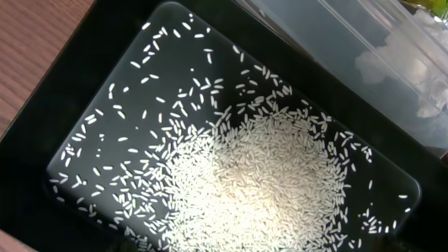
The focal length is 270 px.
Q: Looking down the gripper's axis, how far ahead of the tips is the black tray located at 26,214?
(a) 6.7 cm
(b) 10.3 cm
A: a
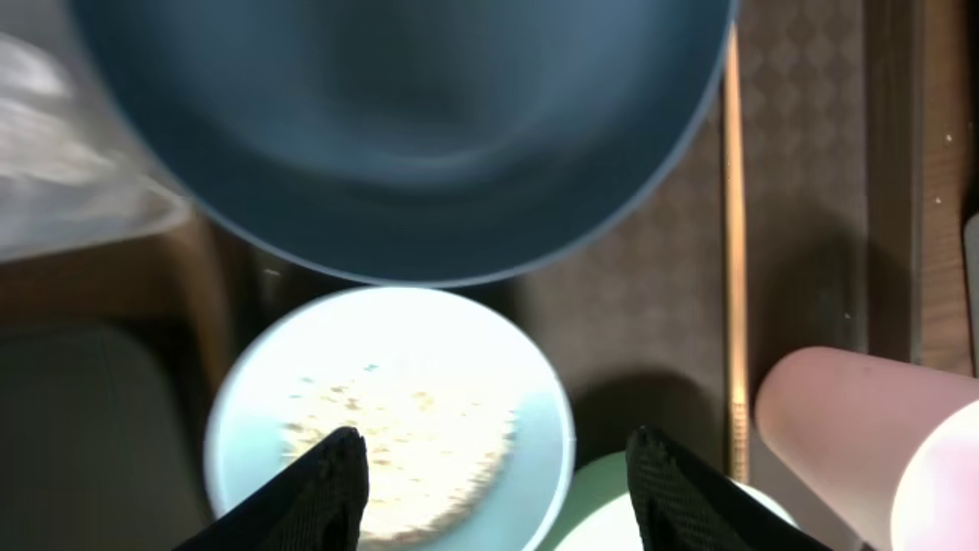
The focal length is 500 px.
Q: Looking down the gripper's axis, how far ahead of the tips is the white-blue bowl located at 403,329?
(a) 5.7 cm
(b) 9.9 cm
A: b
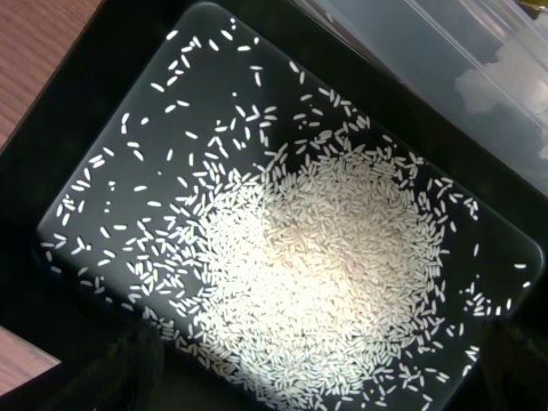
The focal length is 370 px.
Q: Looking down the gripper's axis, how far ahead of the tips is the black tray located at 1,284?
(a) 3.3 cm
(b) 6.7 cm
(c) 4.7 cm
A: b
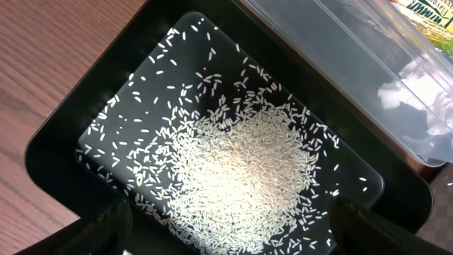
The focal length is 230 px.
Q: Looking down the gripper's axis, how far ahead of the tips is the black tray located at 76,188?
(a) 7.7 cm
(b) 12.7 cm
(c) 4.7 cm
A: a
